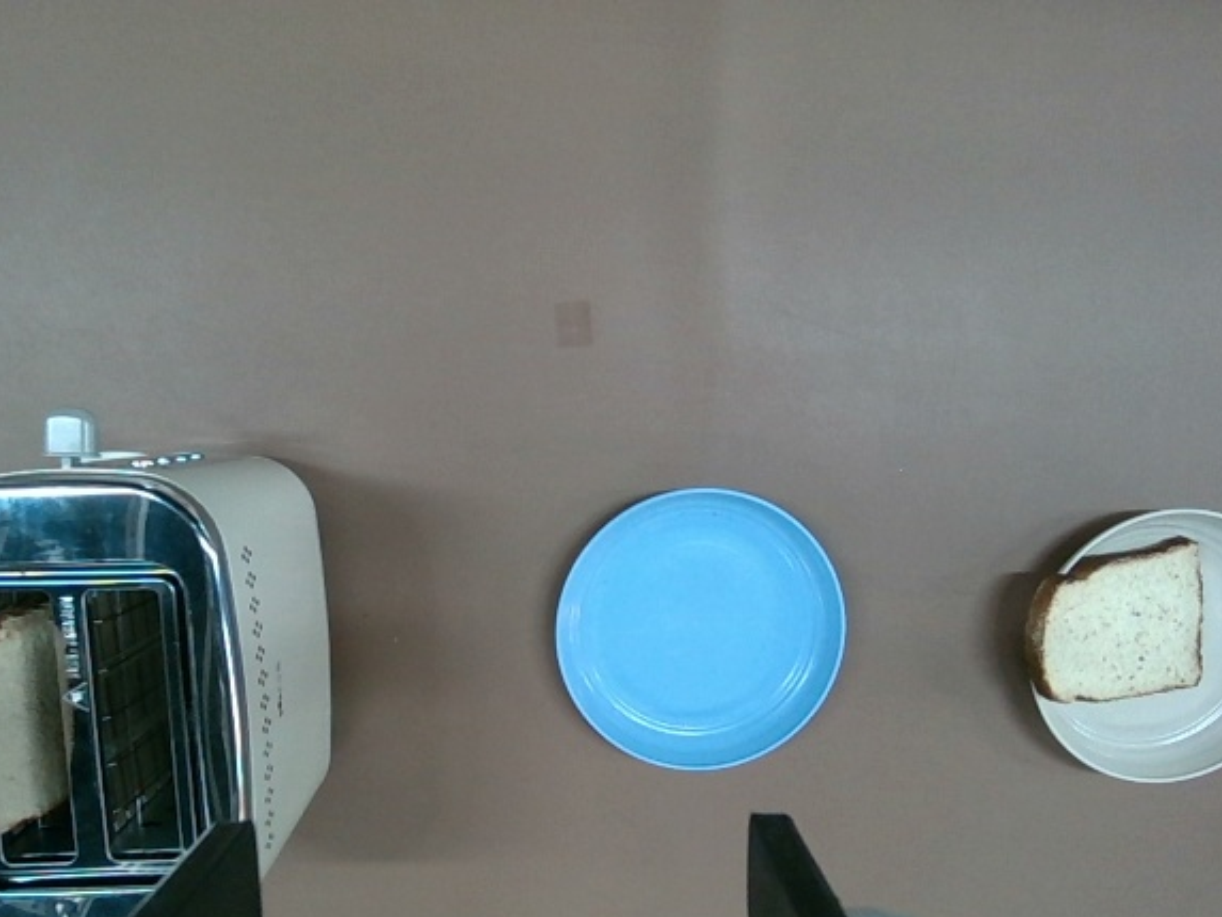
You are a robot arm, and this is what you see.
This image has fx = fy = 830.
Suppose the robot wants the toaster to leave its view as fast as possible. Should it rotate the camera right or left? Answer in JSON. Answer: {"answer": "right"}
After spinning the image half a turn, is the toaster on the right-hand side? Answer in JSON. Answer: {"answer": "yes"}
